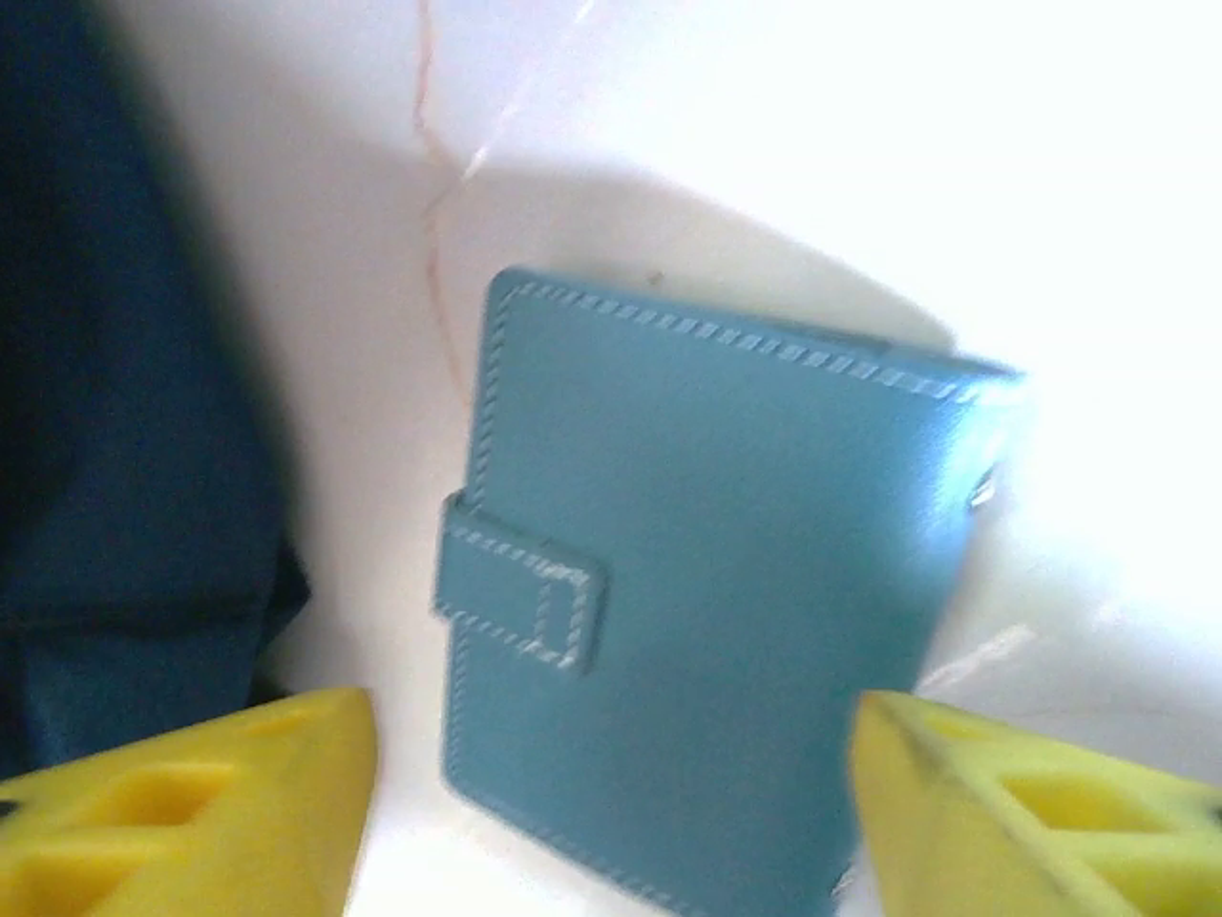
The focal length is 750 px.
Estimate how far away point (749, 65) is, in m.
0.103
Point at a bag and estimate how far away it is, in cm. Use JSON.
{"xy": [115, 383], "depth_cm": 13.2}
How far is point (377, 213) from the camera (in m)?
0.134
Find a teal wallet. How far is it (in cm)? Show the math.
Position in the image: (707, 612)
Endpoints: (438, 559), (925, 656)
Span in the image = √((925 - 438)² + (656 - 559)²) = 497 px
Physical span ≈ 7.6 cm
Depth = focal length × physical span / span in the image = 750 × 7.6 / 497 = 11.5 cm
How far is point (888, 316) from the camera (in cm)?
10.6
